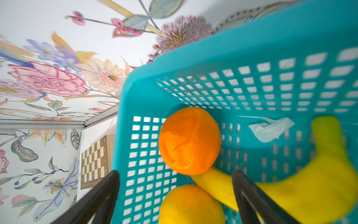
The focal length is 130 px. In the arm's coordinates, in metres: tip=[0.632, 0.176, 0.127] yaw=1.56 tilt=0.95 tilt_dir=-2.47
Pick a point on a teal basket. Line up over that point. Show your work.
Teal basket: pixel (232, 48)
Spot straight below the gripper: (205, 165)
Gap right in the image: about 0.052 m
Gap up in the image: about 0.076 m
Image right, in the arm's axes = (cos(yaw), sin(yaw)) = (cos(1.56), sin(1.56)) = (0.011, 1.000)
Image up, in the arm's axes = (-sin(yaw), cos(yaw)) = (-1.000, 0.011)
Move = gap right * image right + gap up * image up = 0.052 * (0.011, 1.000) + 0.076 * (-1.000, 0.011) = (-0.075, 0.053) m
Goal = tip + move = (0.632, 0.176) + (-0.075, 0.053) = (0.557, 0.229) m
Length of the move = sqrt((-0.075)^2 + 0.053^2) = 0.092 m
Lined up already (within 0.02 m)? 0.092 >= 0.02, so no
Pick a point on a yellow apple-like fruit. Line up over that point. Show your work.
Yellow apple-like fruit: pixel (190, 205)
Spot straight below the gripper: (205, 165)
Gap right in the image: about -0.015 m
Gap up in the image: about -0.036 m
Image right, in the arm's axes = (cos(yaw), sin(yaw)) = (cos(1.56), sin(1.56)) = (0.011, 1.000)
Image up, in the arm's axes = (-sin(yaw), cos(yaw)) = (-1.000, 0.011)
Move = gap right * image right + gap up * image up = -0.015 * (0.011, 1.000) + (-0.036) * (-1.000, 0.011) = (0.036, -0.015) m
Goal = tip + move = (0.632, 0.176) + (0.036, -0.015) = (0.668, 0.161) m
Length of the move = sqrt(0.036^2 + (-0.015)^2) = 0.039 m
Lined up already (within 0.02 m)? 0.039 >= 0.02, so no
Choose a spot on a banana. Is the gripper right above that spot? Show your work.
Banana: pixel (310, 184)
Spot straight below the gripper: (205, 165)
Gap right in the image: about 0.078 m
Gap up in the image: about -0.005 m
Image right, in the arm's axes = (cos(yaw), sin(yaw)) = (cos(1.56), sin(1.56)) = (0.011, 1.000)
Image up, in the arm's axes = (-sin(yaw), cos(yaw)) = (-1.000, 0.011)
Move = gap right * image right + gap up * image up = 0.078 * (0.011, 1.000) + (-0.005) * (-1.000, 0.011) = (0.006, 0.078) m
Goal = tip + move = (0.632, 0.176) + (0.006, 0.078) = (0.638, 0.254) m
Length of the move = sqrt(0.006^2 + 0.078^2) = 0.078 m
Lined up (within 0.02 m)? 0.078 >= 0.02, so no
